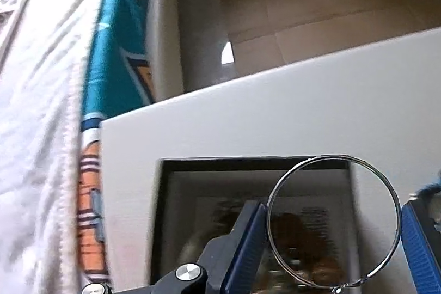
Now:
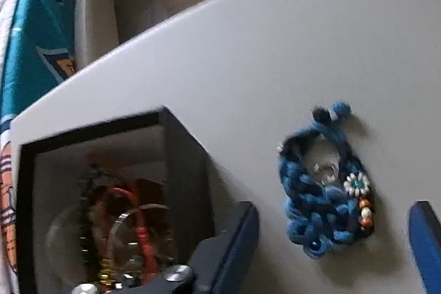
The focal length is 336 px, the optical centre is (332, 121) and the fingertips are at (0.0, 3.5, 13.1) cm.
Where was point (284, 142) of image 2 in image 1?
[418, 194]
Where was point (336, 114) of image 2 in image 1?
out of view
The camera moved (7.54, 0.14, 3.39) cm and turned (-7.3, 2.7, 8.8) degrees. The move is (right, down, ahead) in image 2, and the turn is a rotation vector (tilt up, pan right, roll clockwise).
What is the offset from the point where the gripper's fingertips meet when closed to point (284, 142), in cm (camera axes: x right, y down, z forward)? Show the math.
Match in image 1: (418, 194)
Lens distortion: small
Corrected for the turn = (418, 194) rotated by (7.3, -2.7, -8.8) degrees = (407, 137)
Disparity in x = 407 - 284 = 123 px
Pixels from centre = 407 - 332 = 75 px
Depth = (focal length · move right - pixels from centre · move ahead) / disparity = (336 · 7.54 - 75 · 3.39) / 123 = (2533.44 - 254.25) / 123 = 2279.19 / 123 = 18.5 cm
Right of the camera = (x - centre x) · depth / focal length = (284 - 332) · 18.5 / 336 = -2.6 cm
Down from the camera = (y - centre y) · depth / focal length = (142 - 121) · 18.5 / 336 = 1.2 cm
From the fingertips = (right, down, depth) - fingertips = (-2.6, 1.2, 18.5) - (0.0, 3.5, 13.1) = (-2.6, -2.3, 5.4) cm
Between the fingers? no
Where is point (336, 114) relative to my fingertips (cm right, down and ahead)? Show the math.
Match in image 1: out of view, so can't triangulate
Estimated depth ≈ 19.2 cm
Right of the camera = (x - centre x) · depth / focal length = (336 - 332) · 19.2 / 336 = 0.2 cm
Down from the camera = (y - centre y) · depth / focal length = (114 - 121) · 19.2 / 336 = -0.4 cm
From the fingertips = (right, down, depth) - fingertips = (0.2, -0.4, 19.2) - (0.0, 3.5, 13.1) = (0.2, -3.9, 6.1) cm
Between the fingers? no
